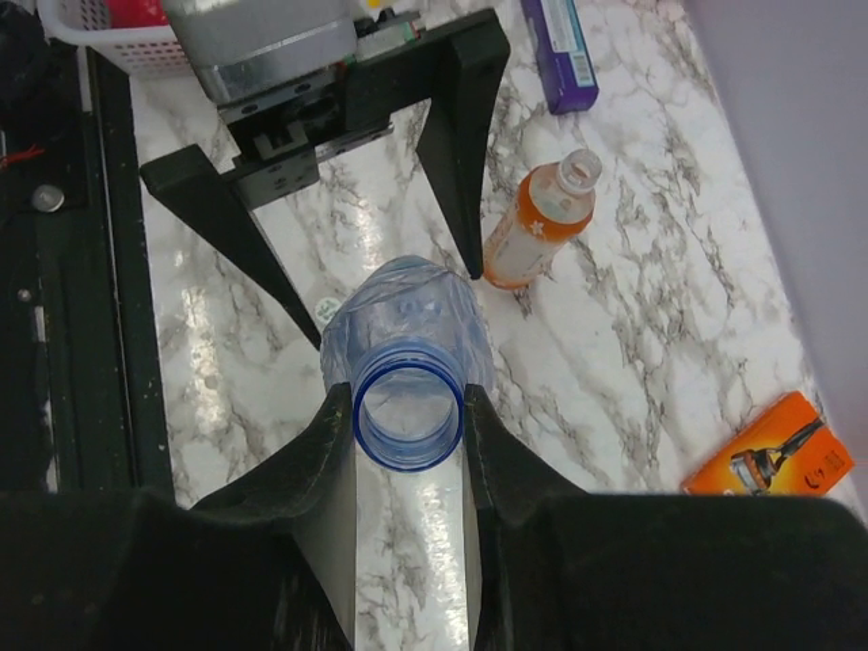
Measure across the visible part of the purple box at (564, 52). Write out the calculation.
True size ≈ 5.6 cm
Endpoints: (537, 59), (584, 47)
Apparent size = sqrt((584 - 537)^2 + (59 - 47)^2) = 49 px
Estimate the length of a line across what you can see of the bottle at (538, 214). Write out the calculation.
True size ≈ 5.5 cm
Endpoints: (517, 195), (566, 241)
Apparent size = sqrt((566 - 517)^2 + (241 - 195)^2) = 67 px
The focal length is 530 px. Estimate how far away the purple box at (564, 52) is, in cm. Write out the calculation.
Distance from the camera = focal length * true size / apparent size = 530 * 5.6 / 49 = 60.6 cm
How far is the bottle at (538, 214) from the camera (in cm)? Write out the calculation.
Distance from the camera = focal length * true size / apparent size = 530 * 5.5 / 67 = 43.5 cm
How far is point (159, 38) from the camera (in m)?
0.485
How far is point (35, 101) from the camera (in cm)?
54.0
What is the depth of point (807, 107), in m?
0.571
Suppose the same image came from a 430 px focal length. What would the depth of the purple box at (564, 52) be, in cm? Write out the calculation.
Distance from the camera = focal length * true size / apparent size = 430 * 5.6 / 49 = 49.1 cm
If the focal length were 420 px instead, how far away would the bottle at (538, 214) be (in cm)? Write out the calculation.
Distance from the camera = focal length * true size / apparent size = 420 * 5.5 / 67 = 34.5 cm
